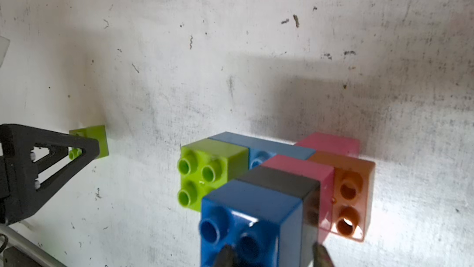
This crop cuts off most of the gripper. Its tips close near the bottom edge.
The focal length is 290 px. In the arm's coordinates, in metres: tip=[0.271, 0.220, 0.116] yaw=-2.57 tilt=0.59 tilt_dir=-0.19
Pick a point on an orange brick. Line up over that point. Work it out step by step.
Orange brick: at (354, 170)
Going straight down, the gripper lands at: (277, 264)
Offset right in the picture ≈ 0.010 m
Offset up in the picture ≈ 0.012 m
Picture right, in the arm's axes = (cos(yaw), sin(yaw)) = (cos(-2.57), sin(-2.57)) = (-0.841, -0.541)
Picture up, in the arm's axes = (-sin(yaw), cos(yaw)) = (0.541, -0.841)
Move = offset right × picture right + offset up × picture up = 0.010 × (-0.841, -0.541) + 0.012 × (0.541, -0.841) = (-0.002, -0.016) m
Goal = tip + move = (0.271, 0.220) + (-0.002, -0.016) = (0.269, 0.204) m
Length of the move = √((-0.002)² + (-0.016)²) = 0.016 m
Lined up before the move (within 0.02 m)? 0.016 < 0.02, so yes
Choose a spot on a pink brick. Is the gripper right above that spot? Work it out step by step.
Pink brick: at (339, 142)
Going straight down, the gripper lands at: (277, 264)
Offset right in the picture ≈ -0.005 m (measured in the arm's xy plane; from this camera angle, the point appears right of the landing spot)
Offset up in the picture ≈ 0.018 m
Picture right, in the arm's axes = (cos(yaw), sin(yaw)) = (cos(-2.57), sin(-2.57)) = (-0.841, -0.541)
Picture up, in the arm's axes = (-sin(yaw), cos(yaw)) = (0.541, -0.841)
Move = offset right × picture right + offset up × picture up = -0.005 × (-0.841, -0.541) + 0.018 × (0.541, -0.841) = (0.014, -0.012) m
Goal = tip + move = (0.271, 0.220) + (0.014, -0.012) = (0.285, 0.208) m
Length of the move = √(0.014² + (-0.012)²) = 0.018 m
Lined up (within 0.02 m)? 0.018 < 0.02, so yes
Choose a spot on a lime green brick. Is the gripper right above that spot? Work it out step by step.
Lime green brick: at (211, 163)
Going straight down, the gripper lands at: (277, 264)
Offset right in the picture ≈ -0.064 m
Offset up in the picture ≈ 0.011 m
Picture right, in the arm's axes = (cos(yaw), sin(yaw)) = (cos(-2.57), sin(-2.57)) = (-0.841, -0.541)
Picture up, in the arm's axes = (-sin(yaw), cos(yaw)) = (0.541, -0.841)
Move = offset right × picture right + offset up × picture up = -0.064 × (-0.841, -0.541) + 0.011 × (0.541, -0.841) = (0.060, 0.025) m
Goal = tip + move = (0.271, 0.220) + (0.060, 0.025) = (0.331, 0.245) m
Length of the move = √(0.060² + 0.025²) = 0.065 m
Lined up (within 0.02 m)? 0.065 ≥ 0.02, so no
